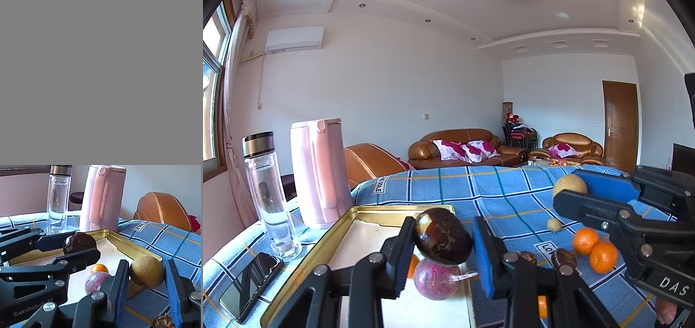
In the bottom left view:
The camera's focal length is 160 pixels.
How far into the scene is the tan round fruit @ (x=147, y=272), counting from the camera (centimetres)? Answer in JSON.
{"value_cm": 11.0}
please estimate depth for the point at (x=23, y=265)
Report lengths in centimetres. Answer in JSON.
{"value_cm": 32.5}
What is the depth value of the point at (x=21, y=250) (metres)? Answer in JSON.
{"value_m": 0.170}
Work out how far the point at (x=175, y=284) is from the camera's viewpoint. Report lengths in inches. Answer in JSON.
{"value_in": 3.3}
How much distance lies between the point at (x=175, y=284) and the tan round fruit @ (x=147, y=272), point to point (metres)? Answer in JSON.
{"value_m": 0.028}
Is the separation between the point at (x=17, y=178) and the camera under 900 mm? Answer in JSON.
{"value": false}
